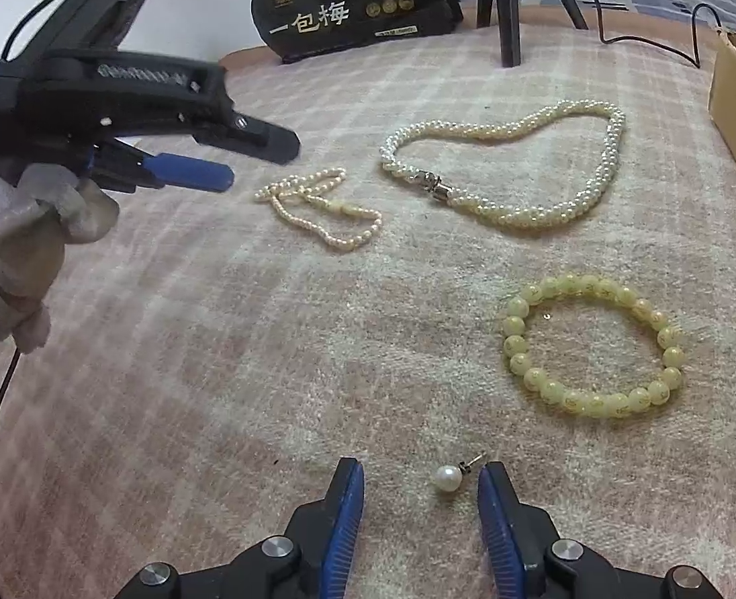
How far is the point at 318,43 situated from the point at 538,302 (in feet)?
1.463

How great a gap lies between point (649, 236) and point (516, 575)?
5.74 inches

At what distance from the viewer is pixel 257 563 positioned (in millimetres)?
64

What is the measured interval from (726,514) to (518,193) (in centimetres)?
16.1

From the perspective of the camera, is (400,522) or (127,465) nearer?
(400,522)

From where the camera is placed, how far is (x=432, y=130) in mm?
237

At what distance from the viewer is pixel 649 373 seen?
11.3 centimetres

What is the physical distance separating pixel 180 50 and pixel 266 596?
2.338ft

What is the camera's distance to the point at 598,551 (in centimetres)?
8.7

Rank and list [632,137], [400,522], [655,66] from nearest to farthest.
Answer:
1. [400,522]
2. [632,137]
3. [655,66]

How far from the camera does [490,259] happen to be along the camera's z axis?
6.39 inches

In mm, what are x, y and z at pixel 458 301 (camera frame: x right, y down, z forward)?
(34, 0, 155)

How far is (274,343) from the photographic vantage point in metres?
0.175

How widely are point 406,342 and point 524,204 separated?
8.7 centimetres

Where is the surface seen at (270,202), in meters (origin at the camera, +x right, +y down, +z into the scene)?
(-0.061, -0.061, 0.249)

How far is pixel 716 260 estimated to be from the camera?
4.93 inches

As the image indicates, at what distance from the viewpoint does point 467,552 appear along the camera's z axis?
10.2 centimetres

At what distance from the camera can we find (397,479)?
12.3cm

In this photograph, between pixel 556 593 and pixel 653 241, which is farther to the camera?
pixel 653 241

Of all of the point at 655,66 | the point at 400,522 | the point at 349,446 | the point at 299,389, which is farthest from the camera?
the point at 655,66

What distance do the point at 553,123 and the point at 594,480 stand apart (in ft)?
0.658

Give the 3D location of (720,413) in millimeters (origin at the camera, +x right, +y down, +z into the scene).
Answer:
(114, 33, 94)

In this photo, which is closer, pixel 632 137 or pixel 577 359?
pixel 577 359
